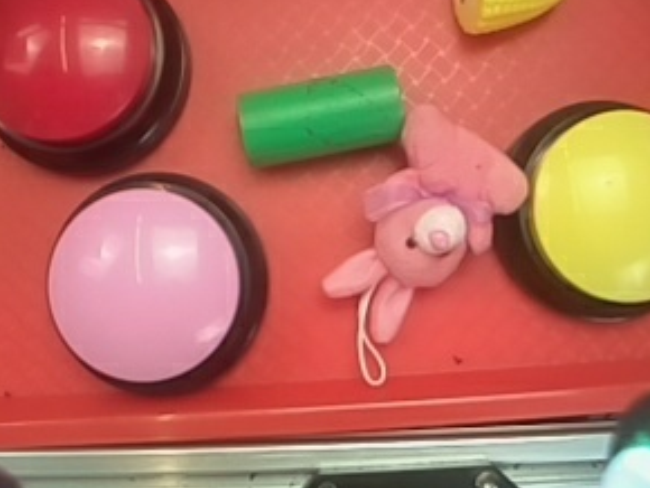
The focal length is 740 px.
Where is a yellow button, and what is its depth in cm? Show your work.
Pixel: (626, 186)
Edge pixels: (626, 110), (626, 303)
Span in the image = 303 − 110 = 193 px
Physical span ≈ 7.3 cm
Depth = focal length × physical span ÷ span in the image = 740 × 7.3 ÷ 193 = 28.0 cm
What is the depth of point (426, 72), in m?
0.311
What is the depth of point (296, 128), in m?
0.291
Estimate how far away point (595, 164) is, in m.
0.277
